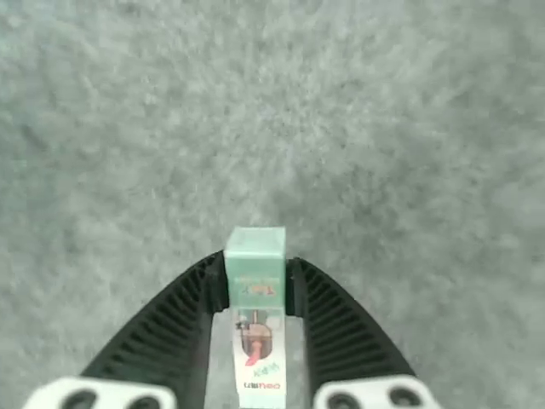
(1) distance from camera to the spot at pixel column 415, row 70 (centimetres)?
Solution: 13.9
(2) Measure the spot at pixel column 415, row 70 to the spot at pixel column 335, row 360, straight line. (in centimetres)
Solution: 10.5
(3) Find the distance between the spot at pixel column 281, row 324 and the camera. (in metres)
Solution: 0.128
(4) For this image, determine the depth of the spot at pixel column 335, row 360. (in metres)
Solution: 0.087
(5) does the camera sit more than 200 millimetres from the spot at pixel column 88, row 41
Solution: no
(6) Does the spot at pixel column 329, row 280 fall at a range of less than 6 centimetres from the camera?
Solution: no
